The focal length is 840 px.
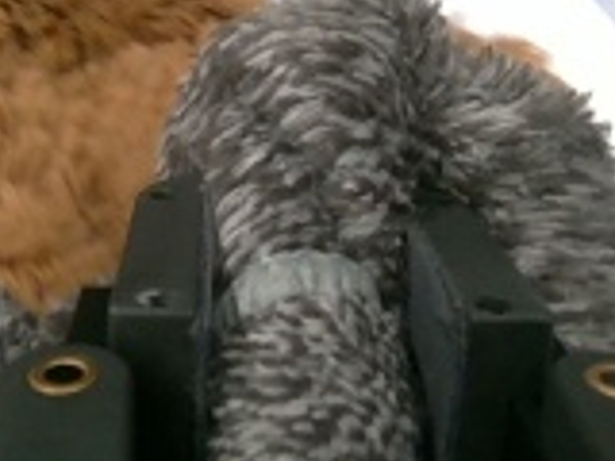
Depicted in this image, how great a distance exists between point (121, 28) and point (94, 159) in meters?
0.032

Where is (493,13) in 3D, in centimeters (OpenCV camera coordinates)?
(6.2, -7.4, 28.7)

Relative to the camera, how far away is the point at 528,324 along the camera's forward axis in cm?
7.4

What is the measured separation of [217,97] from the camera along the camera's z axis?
109 millimetres

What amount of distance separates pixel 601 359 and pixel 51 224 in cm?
10.2

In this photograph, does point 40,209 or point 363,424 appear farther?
point 40,209

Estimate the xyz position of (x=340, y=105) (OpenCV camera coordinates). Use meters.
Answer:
(0.004, -0.015, 0.098)

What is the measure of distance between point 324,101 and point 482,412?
0.040m

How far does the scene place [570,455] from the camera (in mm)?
66

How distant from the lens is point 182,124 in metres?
0.115

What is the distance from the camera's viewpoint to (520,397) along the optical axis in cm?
7.6

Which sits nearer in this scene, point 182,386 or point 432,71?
point 182,386

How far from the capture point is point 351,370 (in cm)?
8.1

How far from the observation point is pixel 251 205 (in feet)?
0.307

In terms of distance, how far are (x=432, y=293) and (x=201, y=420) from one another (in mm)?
26

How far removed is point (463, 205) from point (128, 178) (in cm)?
7.2

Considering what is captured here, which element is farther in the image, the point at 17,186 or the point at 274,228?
the point at 17,186

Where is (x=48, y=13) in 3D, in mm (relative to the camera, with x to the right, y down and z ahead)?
(-54, -45, 165)

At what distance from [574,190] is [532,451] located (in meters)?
0.040

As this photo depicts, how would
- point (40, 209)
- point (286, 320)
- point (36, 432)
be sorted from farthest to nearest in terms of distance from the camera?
point (40, 209), point (286, 320), point (36, 432)

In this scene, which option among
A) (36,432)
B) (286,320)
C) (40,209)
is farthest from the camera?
(40,209)

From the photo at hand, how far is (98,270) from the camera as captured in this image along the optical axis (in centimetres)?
14.8

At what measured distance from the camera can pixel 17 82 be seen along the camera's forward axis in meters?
0.160
